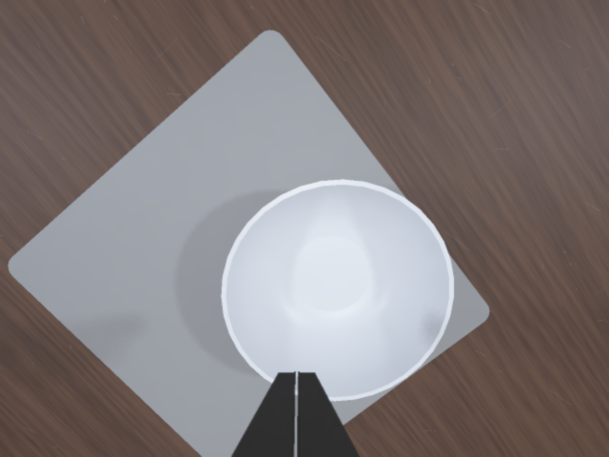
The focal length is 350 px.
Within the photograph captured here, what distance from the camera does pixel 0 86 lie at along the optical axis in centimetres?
24.6

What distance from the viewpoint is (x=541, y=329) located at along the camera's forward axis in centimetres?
29.3

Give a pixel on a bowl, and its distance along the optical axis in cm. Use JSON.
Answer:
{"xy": [338, 288], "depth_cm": 27.6}

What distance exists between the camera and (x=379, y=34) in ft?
0.809

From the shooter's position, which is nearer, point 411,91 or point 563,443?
point 411,91

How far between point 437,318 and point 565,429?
202 millimetres

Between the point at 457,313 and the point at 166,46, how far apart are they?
303 mm

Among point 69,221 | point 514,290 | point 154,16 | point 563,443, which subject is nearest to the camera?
point 154,16

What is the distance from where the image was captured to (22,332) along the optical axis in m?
0.280

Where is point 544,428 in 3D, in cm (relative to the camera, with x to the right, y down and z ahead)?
(21.6, 18.0, 31.1)

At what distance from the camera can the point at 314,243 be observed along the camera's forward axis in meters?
0.269

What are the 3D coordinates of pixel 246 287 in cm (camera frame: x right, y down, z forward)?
(-4.1, 4.2, 24.9)

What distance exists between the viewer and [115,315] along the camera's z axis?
27.9 cm

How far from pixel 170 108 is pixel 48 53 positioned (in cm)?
9.0

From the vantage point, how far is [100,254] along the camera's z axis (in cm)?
27.0

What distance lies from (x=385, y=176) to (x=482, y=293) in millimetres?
128

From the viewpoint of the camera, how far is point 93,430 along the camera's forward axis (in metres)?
0.298
